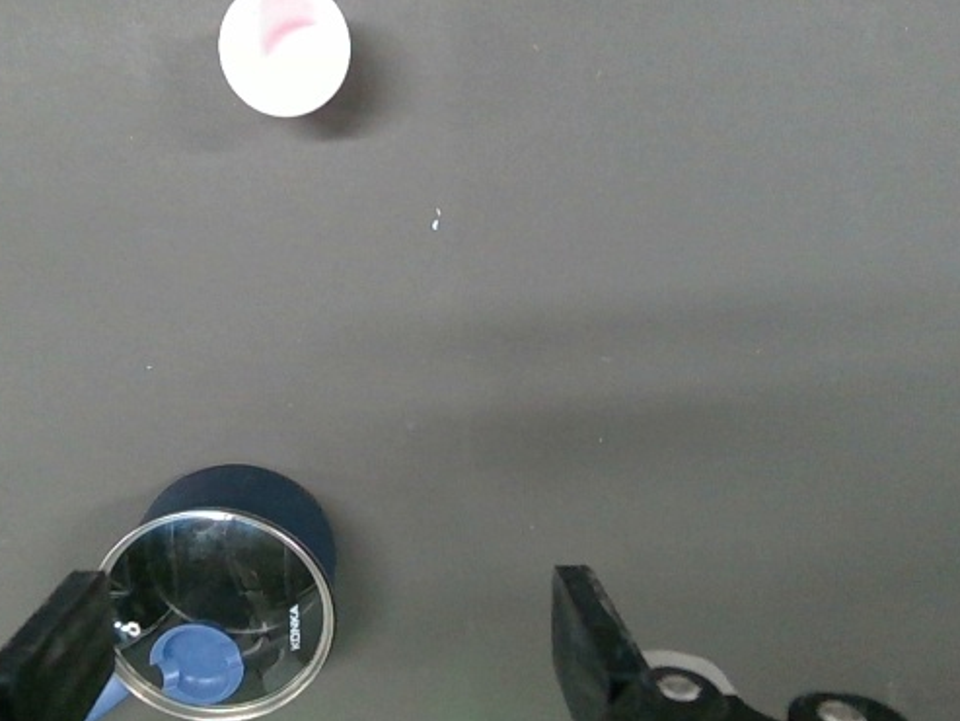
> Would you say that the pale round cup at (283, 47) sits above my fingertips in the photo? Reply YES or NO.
YES.
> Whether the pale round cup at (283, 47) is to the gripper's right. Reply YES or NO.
NO
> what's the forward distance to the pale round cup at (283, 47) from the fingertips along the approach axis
The pale round cup at (283, 47): 32.5 cm.
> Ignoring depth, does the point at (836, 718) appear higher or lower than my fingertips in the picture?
In the picture, the point at (836, 718) appears lower than the fingertips.
